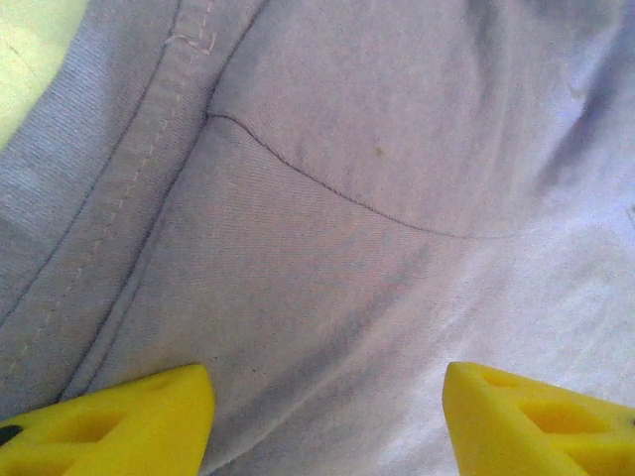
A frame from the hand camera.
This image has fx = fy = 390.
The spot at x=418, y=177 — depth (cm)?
Around 12.5 cm.
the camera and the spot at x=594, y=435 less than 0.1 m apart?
Yes.
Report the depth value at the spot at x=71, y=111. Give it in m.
Around 0.070 m.
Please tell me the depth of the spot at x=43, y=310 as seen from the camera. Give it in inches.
Around 2.8 in.
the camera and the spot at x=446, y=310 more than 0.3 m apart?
No.
